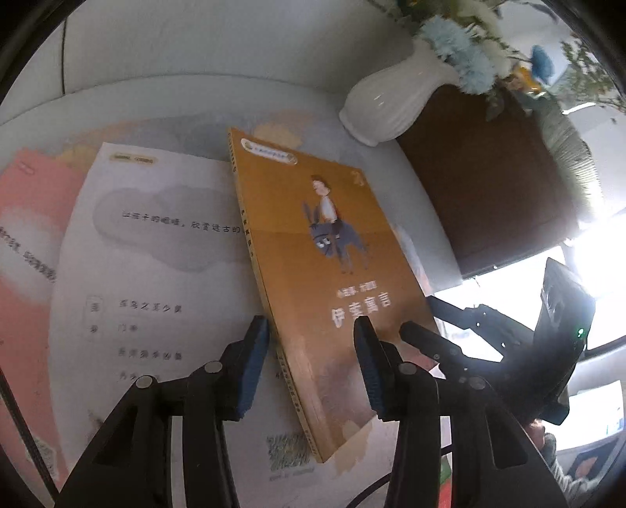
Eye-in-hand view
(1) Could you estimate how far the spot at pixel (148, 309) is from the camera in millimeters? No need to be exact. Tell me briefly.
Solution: Close to 100 millimeters.
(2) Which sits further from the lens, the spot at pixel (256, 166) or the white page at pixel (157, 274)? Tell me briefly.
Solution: The spot at pixel (256, 166) is the more distant one.
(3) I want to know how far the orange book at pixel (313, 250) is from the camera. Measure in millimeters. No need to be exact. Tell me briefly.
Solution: It's about 158 millimeters away.
